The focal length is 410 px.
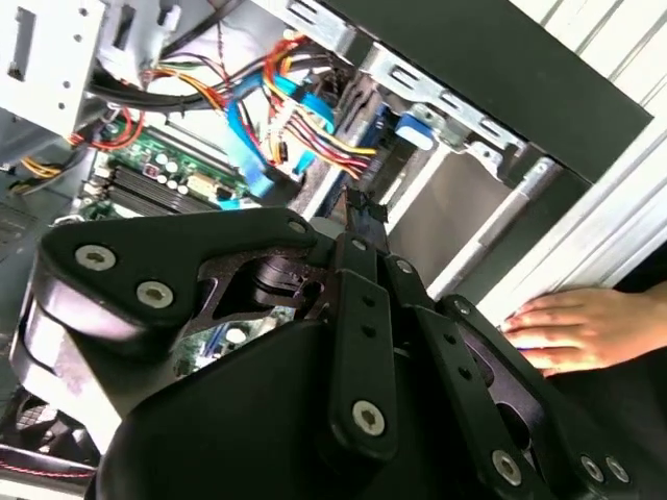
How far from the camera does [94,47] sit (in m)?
0.17

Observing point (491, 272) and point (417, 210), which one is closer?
point (491, 272)

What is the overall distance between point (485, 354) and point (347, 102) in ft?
0.67

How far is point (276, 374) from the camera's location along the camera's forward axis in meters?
0.07

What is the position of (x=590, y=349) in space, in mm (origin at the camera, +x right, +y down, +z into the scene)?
(269, 106, 425)

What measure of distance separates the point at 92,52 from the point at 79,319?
0.482ft

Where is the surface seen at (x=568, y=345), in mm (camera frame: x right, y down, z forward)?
(247, 102, 427)

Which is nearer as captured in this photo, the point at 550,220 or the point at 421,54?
the point at 421,54

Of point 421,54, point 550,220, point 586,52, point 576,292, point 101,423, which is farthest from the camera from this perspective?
point 576,292

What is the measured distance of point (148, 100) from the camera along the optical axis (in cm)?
26.0

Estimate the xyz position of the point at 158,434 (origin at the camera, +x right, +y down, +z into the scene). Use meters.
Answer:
(-0.023, 0.025, 0.055)

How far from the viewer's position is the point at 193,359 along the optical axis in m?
0.46

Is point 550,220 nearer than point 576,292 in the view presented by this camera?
Yes

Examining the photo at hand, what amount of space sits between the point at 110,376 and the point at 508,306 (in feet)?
1.51

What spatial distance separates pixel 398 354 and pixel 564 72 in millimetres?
143

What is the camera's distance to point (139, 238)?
8.0 cm

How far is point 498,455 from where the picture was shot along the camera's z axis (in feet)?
0.23

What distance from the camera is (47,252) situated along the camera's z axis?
66mm

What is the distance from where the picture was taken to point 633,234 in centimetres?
41.3

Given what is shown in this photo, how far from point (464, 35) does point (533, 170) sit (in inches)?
2.85

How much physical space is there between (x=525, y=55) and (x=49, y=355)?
182 millimetres

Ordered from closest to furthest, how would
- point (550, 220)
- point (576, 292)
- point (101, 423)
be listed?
point (101, 423), point (550, 220), point (576, 292)

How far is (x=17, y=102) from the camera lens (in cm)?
17.4
